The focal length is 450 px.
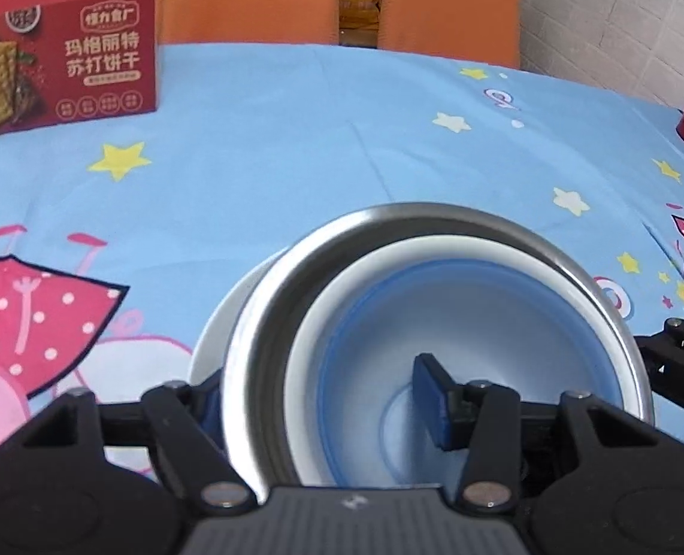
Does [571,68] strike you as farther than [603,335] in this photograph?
Yes

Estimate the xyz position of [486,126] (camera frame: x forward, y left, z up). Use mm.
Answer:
(401, -140, 146)

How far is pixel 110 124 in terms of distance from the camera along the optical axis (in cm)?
31.2

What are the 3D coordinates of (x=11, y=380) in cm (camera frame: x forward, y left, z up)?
(16.1, 15.3, -4.9)

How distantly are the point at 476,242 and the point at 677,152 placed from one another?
589 millimetres

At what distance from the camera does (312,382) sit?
0.114 m

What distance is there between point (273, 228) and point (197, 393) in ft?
0.523

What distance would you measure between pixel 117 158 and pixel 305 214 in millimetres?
147

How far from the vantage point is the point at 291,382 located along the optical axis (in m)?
0.111

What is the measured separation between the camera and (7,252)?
21.1cm

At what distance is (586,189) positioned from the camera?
354mm

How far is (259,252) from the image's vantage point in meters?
0.246

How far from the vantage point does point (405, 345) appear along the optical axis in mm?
147

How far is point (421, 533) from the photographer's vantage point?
53mm

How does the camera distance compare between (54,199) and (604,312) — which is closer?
(604,312)

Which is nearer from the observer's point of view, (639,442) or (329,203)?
(639,442)

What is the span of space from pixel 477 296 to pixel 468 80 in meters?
0.417
